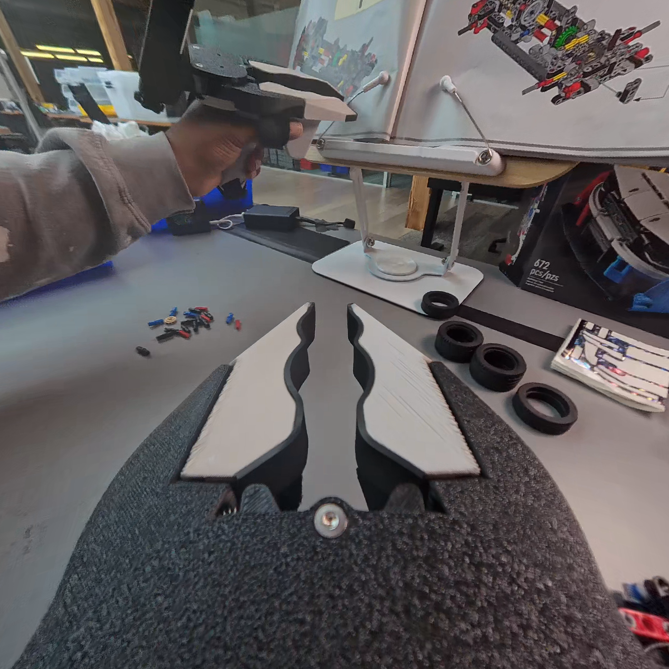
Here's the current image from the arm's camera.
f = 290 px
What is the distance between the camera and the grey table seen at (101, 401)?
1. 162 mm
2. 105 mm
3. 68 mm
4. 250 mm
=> 4.
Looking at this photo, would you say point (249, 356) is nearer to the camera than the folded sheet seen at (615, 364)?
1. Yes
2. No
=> 1.
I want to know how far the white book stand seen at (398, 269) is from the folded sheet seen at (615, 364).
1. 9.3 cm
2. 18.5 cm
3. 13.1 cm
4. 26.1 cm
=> 4.
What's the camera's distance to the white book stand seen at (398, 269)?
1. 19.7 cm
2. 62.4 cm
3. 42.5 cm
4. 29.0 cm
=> 3.
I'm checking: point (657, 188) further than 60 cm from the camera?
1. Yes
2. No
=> 2.
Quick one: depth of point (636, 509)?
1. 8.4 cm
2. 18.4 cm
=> 2.
